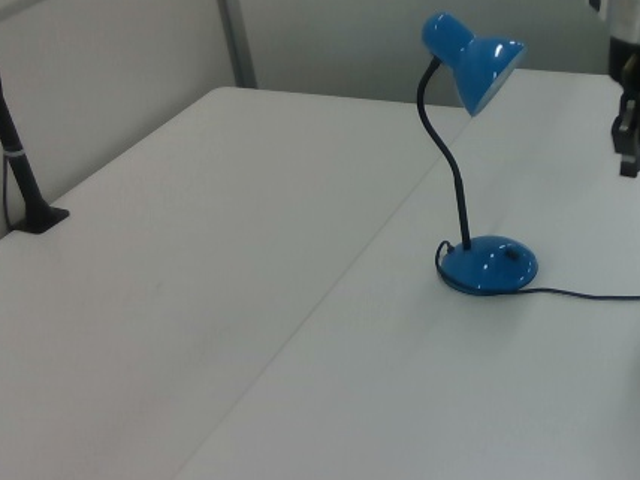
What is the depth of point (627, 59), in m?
0.980
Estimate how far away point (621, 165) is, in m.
1.094
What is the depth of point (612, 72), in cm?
100.9
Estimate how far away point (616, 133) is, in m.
1.013
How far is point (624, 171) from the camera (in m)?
1.089
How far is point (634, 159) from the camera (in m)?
1.080
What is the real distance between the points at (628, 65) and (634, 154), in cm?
10.8
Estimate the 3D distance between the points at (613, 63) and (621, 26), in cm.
5.1
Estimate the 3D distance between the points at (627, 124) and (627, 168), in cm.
8.7
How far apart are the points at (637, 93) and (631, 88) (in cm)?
0.8
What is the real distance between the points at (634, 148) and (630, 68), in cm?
9.3
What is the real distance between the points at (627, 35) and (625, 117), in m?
0.092
